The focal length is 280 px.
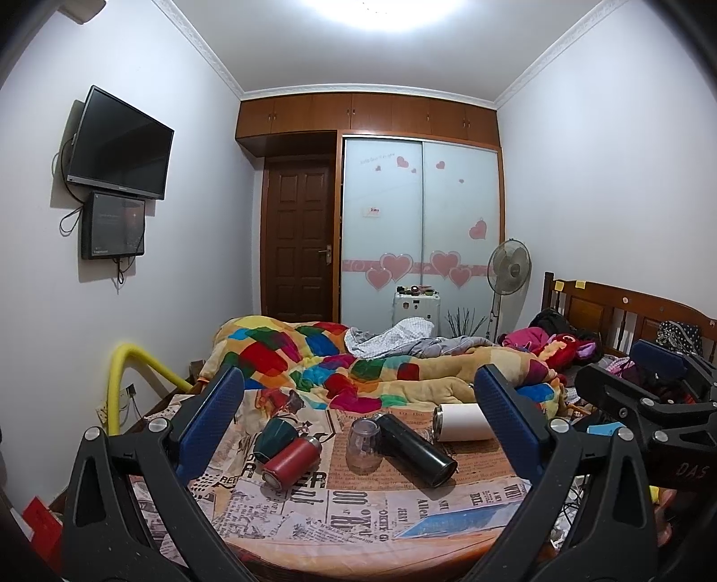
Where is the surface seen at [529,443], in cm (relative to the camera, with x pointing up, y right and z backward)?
(-4.8, 5.2, -6.3)

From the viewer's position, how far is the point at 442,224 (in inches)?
91.33

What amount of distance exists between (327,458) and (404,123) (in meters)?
2.548

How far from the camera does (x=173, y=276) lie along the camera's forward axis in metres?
1.500

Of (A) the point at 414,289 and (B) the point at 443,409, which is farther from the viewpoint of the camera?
(A) the point at 414,289

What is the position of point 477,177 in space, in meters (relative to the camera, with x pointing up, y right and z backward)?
(1.033, 1.091, -2.250)

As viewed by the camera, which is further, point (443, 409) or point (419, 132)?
point (419, 132)

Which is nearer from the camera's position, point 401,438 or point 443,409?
point 401,438

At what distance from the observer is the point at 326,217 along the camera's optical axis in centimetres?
292.4

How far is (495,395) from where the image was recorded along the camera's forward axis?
3.50 inches

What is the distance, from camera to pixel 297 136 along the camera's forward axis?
2270 millimetres

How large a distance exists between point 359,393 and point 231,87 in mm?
2650

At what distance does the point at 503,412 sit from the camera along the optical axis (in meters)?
0.082

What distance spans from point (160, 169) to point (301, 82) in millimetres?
1629

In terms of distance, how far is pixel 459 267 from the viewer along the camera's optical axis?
7.748 feet

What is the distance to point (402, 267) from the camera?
2.381 meters

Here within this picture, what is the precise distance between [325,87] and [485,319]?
8.764 feet

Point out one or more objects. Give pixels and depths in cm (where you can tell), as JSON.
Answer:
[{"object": "red flask", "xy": [291, 461], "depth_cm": 40.0}, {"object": "black flask", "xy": [417, 450], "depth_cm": 42.4}, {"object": "white cup", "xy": [462, 422], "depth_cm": 47.9}, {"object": "newspaper-print table", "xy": [340, 506], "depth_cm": 34.9}, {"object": "dark green cup", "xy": [273, 437], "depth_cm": 44.8}, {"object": "clear glass cup", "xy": [363, 443]}]
